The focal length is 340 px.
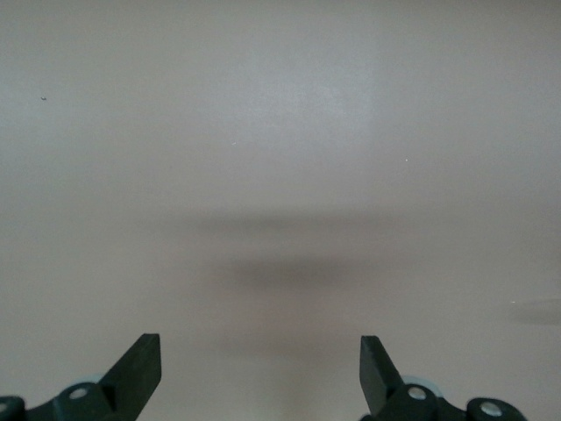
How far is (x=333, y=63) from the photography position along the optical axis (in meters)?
0.518

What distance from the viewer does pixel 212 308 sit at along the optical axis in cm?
60.0

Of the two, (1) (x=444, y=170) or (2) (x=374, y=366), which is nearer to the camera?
(2) (x=374, y=366)

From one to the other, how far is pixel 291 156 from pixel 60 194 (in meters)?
0.399

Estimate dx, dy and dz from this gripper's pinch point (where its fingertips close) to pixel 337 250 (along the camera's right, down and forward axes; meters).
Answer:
(0.102, -0.002, 0.407)

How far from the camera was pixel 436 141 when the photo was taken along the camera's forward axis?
53.3 centimetres

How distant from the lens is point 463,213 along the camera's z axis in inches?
21.71

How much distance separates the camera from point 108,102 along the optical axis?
0.543 metres

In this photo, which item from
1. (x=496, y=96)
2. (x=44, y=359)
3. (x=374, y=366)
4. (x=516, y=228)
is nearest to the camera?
(x=374, y=366)

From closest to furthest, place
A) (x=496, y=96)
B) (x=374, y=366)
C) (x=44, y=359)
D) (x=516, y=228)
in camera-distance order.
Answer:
1. (x=374, y=366)
2. (x=496, y=96)
3. (x=516, y=228)
4. (x=44, y=359)

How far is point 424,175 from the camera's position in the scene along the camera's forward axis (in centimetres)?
54.3

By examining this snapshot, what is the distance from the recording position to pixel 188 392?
0.633 meters

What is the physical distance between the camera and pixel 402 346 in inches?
23.50

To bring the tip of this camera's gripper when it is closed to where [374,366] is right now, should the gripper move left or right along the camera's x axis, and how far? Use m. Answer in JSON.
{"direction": "right", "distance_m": 0.044}

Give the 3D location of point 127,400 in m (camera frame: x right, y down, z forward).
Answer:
(-0.056, 0.067, 0.121)

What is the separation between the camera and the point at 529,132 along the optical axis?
0.524 metres

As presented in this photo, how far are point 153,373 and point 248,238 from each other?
0.429 metres

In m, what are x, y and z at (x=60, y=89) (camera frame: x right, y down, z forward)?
(-0.358, -0.200, 0.542)

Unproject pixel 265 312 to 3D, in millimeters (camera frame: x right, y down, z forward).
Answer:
(-32, 173, 597)

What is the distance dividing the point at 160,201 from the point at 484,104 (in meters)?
0.538

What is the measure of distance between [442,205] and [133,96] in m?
0.527

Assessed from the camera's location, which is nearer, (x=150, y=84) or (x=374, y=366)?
(x=374, y=366)

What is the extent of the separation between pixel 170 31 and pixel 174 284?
41.3cm

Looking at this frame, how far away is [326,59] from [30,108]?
1.590 feet

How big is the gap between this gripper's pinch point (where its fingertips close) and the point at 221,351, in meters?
0.497

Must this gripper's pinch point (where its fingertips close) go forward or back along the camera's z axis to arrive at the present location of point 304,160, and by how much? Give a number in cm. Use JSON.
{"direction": "forward", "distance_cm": 38.2}
